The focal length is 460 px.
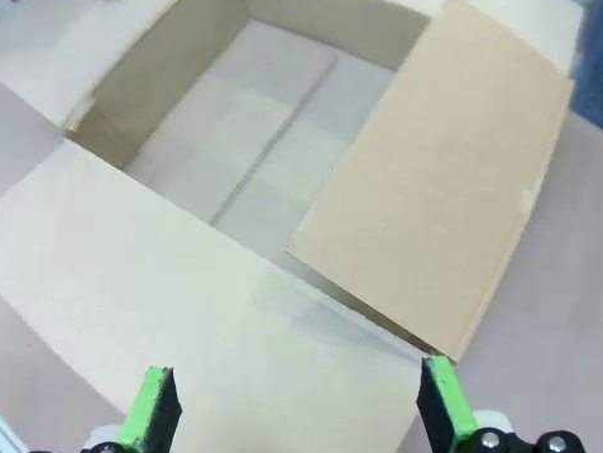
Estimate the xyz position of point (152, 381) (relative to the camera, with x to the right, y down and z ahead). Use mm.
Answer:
(-44, 45, 124)

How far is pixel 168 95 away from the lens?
17.56 inches

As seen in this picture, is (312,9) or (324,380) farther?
(312,9)

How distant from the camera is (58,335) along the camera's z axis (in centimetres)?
25.6

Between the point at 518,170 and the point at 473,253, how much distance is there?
6.9cm

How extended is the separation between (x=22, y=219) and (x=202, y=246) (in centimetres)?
14.7

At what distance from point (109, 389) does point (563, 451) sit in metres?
0.238

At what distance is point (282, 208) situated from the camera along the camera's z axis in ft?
1.342

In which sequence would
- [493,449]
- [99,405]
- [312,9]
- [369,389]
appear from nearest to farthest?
[493,449], [369,389], [99,405], [312,9]

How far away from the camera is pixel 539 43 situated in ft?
1.090

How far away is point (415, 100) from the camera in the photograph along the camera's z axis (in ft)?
0.925

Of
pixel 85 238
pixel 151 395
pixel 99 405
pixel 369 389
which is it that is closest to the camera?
pixel 151 395

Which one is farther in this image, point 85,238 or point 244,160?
point 244,160

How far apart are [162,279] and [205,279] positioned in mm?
28

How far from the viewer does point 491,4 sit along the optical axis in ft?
1.165

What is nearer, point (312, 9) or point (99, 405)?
point (99, 405)

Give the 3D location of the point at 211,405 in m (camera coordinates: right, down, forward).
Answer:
(-0.050, 0.101, 0.242)

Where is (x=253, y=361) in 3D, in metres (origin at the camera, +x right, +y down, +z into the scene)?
(-0.028, 0.078, 0.258)

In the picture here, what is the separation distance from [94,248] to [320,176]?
0.210 metres

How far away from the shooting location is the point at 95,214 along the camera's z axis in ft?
1.013

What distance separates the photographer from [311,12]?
0.437 meters

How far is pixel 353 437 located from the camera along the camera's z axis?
0.234 m

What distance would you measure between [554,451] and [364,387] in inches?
6.82
